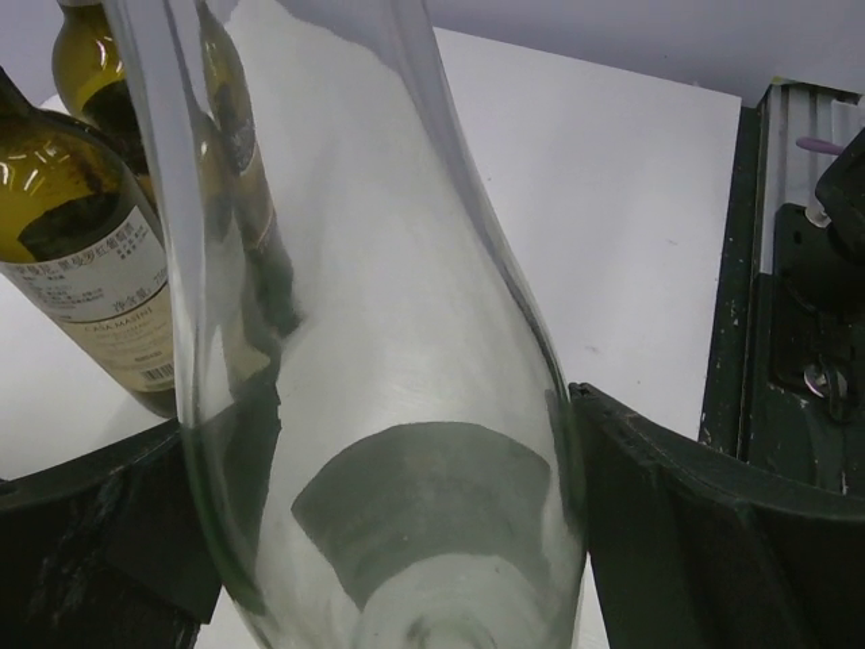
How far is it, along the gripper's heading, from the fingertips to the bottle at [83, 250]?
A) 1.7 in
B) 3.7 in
B) 3.7 in
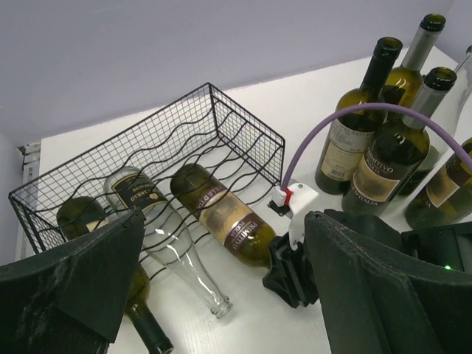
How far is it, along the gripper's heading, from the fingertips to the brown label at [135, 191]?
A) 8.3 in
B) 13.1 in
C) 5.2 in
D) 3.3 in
A) 8.3 in
